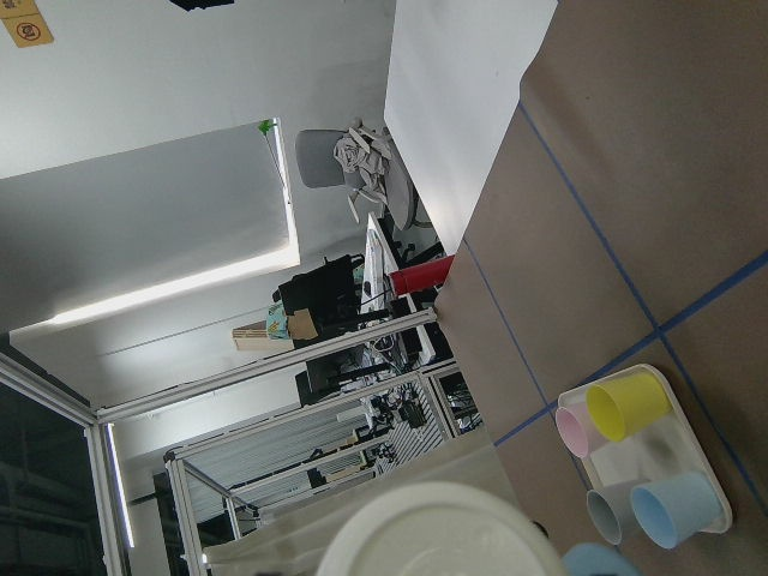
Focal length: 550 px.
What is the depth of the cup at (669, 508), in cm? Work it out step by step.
Physical size ≈ 9.8 cm
Opposite edges: (639, 524), (711, 488)
Size in pixels = √((711 − 639)² + (524 − 488)²) = 80 px
Depth = focal length × physical size ÷ size in pixels = 550 × 9.8 ÷ 80 = 67.4 cm
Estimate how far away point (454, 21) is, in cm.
119.2
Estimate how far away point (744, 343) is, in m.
0.578
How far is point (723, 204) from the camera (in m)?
0.554
